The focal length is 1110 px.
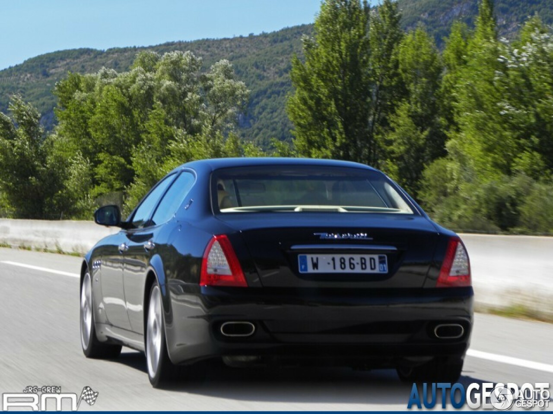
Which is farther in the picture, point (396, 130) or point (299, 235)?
point (396, 130)

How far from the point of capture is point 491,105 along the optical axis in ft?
159

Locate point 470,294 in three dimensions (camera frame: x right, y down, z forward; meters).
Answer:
(1.10, 0.50, 6.32)

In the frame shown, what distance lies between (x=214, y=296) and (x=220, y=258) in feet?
0.70

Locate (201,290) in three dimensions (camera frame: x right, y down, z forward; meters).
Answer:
(-0.40, 0.45, 5.99)

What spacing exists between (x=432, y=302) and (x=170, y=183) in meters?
2.26

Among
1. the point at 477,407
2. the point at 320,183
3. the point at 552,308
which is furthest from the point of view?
the point at 552,308

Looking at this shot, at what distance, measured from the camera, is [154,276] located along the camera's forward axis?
6.76m

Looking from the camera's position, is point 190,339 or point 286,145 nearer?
point 190,339

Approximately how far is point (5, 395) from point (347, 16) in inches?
2725

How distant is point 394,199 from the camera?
7074mm

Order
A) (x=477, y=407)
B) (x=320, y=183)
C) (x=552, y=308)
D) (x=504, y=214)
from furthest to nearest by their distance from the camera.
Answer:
1. (x=504, y=214)
2. (x=552, y=308)
3. (x=320, y=183)
4. (x=477, y=407)

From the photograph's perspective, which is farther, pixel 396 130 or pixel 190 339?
pixel 396 130

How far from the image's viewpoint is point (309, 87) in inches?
2896

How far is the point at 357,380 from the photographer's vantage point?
6.93 meters

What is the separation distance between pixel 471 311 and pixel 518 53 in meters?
42.8

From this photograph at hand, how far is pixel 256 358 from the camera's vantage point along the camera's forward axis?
6070 millimetres

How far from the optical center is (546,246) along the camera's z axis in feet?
37.4

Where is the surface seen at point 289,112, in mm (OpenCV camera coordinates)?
(859, -6361, 75125)

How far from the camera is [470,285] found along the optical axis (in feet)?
20.9

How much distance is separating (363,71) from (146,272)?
69015 millimetres

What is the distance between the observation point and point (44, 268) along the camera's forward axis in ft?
67.1

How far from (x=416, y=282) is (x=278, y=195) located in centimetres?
126
